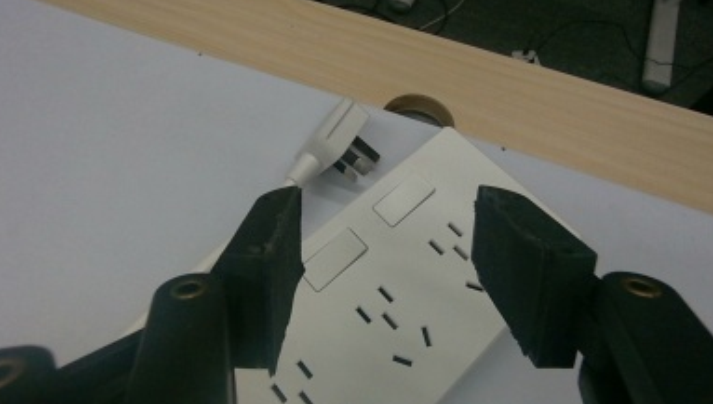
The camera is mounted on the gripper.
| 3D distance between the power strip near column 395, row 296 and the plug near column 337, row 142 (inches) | 3 |
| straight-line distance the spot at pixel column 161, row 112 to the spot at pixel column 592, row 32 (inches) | 53 |
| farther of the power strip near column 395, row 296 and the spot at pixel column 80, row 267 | spot at pixel column 80, row 267 |
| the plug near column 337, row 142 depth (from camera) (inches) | 8 |
